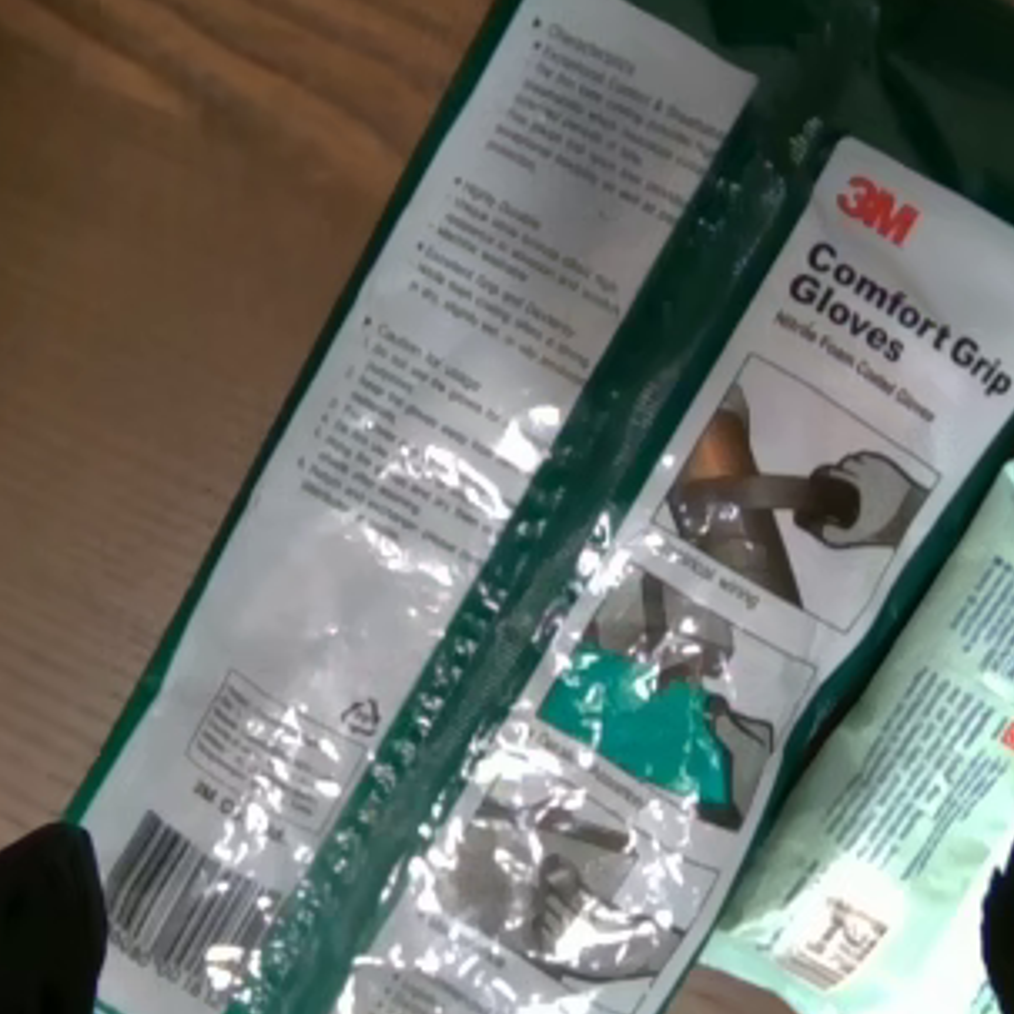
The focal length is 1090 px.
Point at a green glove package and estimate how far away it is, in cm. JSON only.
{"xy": [791, 185], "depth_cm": 21.1}
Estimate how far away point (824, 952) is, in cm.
22.5
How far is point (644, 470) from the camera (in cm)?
21.6
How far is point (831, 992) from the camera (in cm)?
22.8
